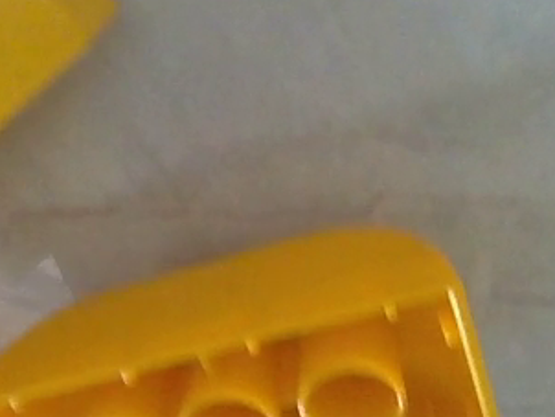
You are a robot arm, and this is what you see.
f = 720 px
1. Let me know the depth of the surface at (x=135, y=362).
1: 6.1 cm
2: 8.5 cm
2
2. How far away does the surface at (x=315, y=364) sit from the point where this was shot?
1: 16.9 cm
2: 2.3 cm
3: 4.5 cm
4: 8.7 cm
4
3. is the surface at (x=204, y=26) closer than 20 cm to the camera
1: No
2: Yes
2
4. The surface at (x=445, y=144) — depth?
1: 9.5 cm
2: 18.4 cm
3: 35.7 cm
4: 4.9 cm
1
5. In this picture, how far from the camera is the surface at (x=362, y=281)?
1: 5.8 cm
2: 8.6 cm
2
